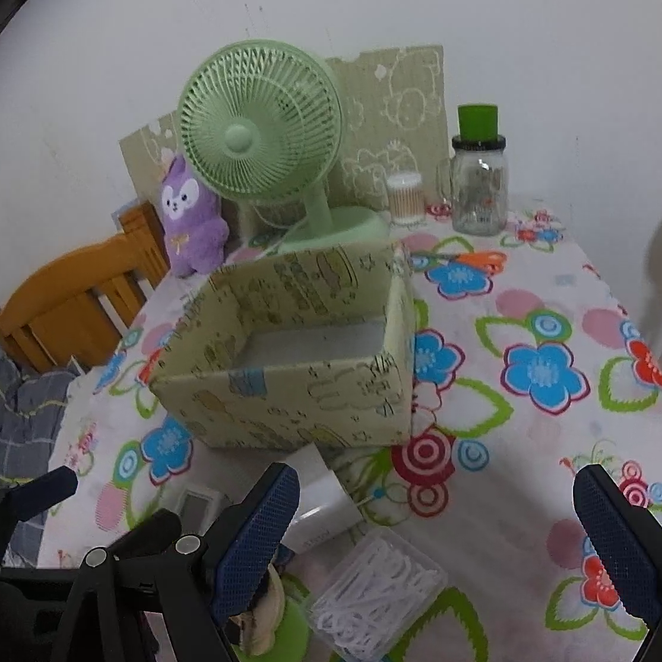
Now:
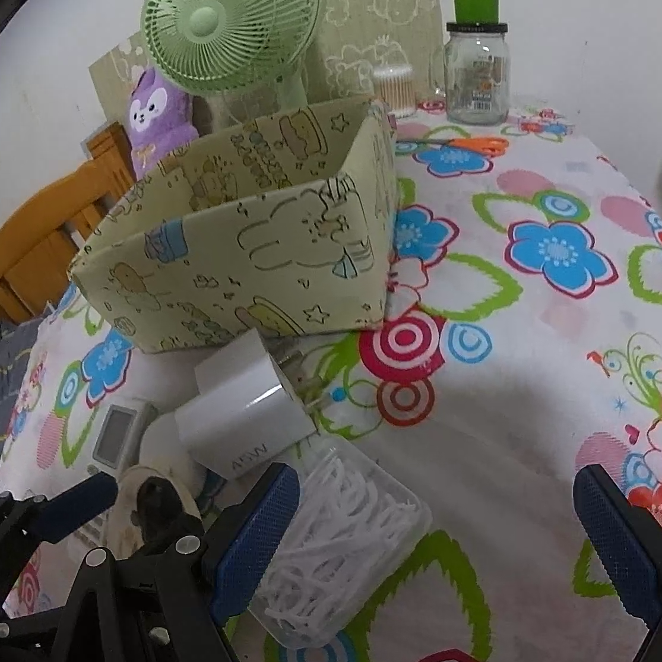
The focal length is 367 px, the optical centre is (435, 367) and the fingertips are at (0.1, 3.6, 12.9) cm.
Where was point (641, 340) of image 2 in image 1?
[604, 445]
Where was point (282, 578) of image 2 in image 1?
[347, 620]
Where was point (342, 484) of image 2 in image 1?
[386, 557]
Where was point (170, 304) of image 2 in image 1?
[243, 421]
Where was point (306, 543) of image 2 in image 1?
[363, 597]
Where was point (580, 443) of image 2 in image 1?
[551, 526]
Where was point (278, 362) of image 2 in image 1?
[335, 472]
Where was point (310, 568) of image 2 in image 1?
[366, 613]
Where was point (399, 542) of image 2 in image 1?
[426, 595]
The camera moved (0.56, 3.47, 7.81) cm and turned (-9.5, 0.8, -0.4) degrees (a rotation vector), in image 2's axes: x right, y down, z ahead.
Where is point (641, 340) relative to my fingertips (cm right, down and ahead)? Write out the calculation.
Same point in image 1: (604, 445)
Lens distortion: too large to triangulate
Depth by eye: about 19.7 cm
Right of the camera: about 12.5 cm
Down from the camera: about -1.6 cm
From the fingertips = (right, down, depth) - fingertips = (12.5, -1.6, 19.7) - (0.1, 3.6, 12.9) = (12.4, -5.2, 6.8) cm
Between the fingers? no
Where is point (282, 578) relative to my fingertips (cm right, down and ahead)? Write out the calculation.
Same point in image 1: (347, 620)
Lens distortion: too large to triangulate
Depth by eye: about 12.4 cm
Right of the camera: about -6.3 cm
Down from the camera: about 8.8 cm
From the fingertips = (right, down, depth) - fingertips = (-6.3, 8.8, 12.4) - (0.1, 3.6, 12.9) = (-6.4, 5.2, -0.5) cm
Between the fingers? no
